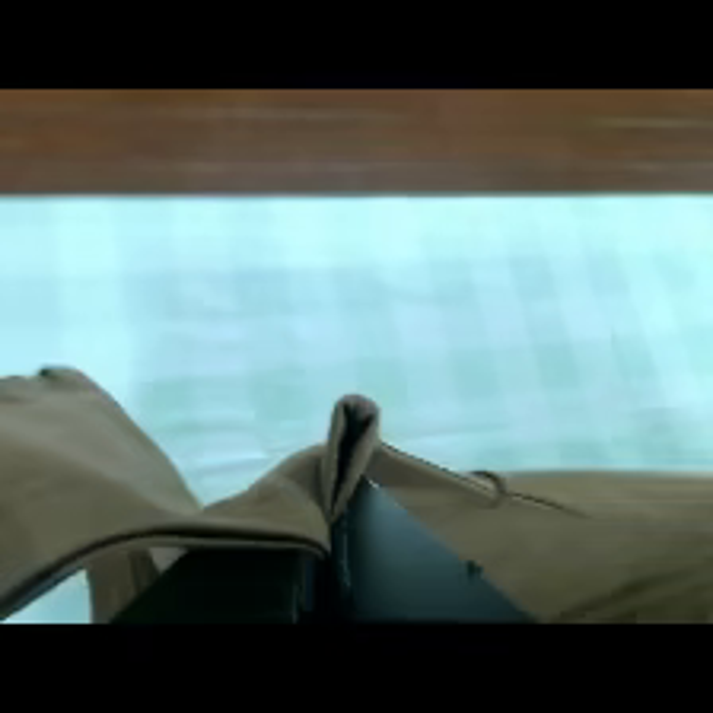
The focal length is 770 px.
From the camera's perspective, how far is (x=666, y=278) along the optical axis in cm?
66.4

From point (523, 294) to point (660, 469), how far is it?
0.569 ft

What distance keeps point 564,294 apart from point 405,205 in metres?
0.150

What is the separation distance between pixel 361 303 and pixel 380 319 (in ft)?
0.060

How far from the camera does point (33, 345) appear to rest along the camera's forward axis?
18.69 inches

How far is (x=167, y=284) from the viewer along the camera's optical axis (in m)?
0.516

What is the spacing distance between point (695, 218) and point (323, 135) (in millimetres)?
357

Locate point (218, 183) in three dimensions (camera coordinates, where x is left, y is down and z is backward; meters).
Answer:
(0.082, -0.134, -0.551)

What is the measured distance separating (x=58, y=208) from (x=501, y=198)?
0.346 metres

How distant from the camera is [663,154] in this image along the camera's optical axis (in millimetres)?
704

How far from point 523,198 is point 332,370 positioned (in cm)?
23.9

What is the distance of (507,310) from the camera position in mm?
601

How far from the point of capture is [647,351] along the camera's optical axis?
2.075 feet

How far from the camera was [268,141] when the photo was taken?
0.574 metres

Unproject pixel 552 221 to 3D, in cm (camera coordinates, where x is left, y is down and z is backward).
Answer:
(-18.5, -12.4, -64.3)

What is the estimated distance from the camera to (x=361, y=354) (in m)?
0.547

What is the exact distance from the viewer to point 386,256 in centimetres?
58.0

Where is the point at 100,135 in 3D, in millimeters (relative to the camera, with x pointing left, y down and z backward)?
(161, -162, -530)
